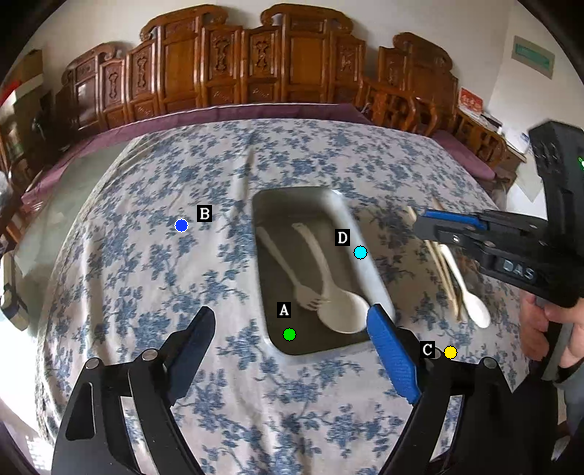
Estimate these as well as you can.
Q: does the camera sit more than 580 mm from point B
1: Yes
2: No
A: 2: No
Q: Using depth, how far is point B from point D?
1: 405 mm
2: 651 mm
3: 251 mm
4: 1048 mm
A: 3: 251 mm
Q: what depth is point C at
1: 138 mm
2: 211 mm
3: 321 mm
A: 2: 211 mm
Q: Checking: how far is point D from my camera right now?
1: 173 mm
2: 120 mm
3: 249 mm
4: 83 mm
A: 3: 249 mm
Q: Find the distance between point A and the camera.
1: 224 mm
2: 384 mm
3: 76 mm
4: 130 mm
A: 1: 224 mm
